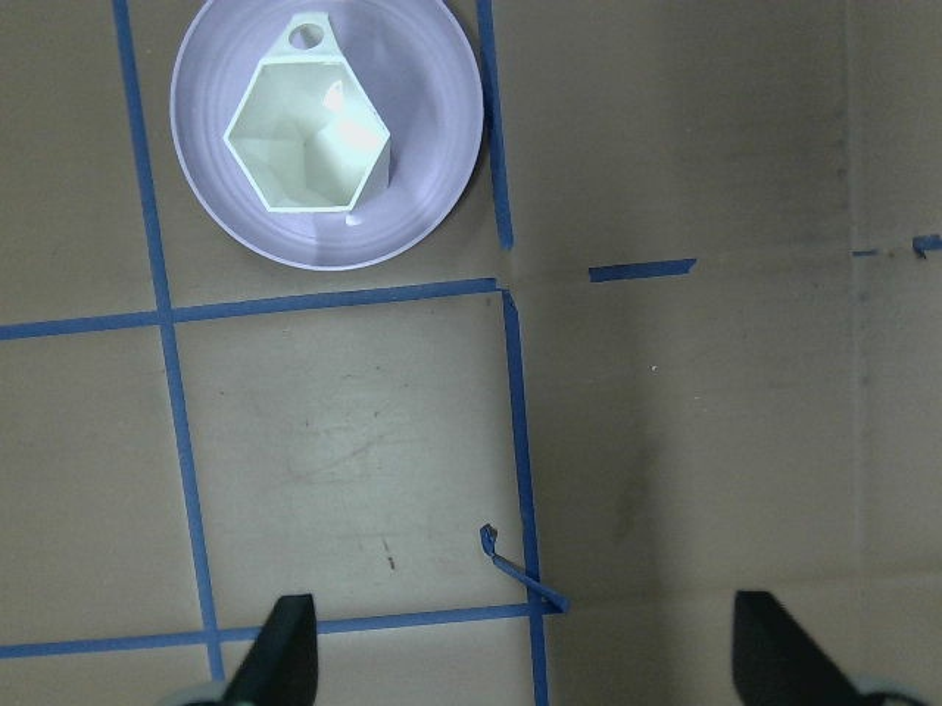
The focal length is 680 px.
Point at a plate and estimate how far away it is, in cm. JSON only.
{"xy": [434, 193], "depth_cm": 45.4}
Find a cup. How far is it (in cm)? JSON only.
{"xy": [306, 136], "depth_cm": 45.4}
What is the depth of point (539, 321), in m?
0.472
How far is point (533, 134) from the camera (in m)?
0.456
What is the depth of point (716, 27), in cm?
44.7
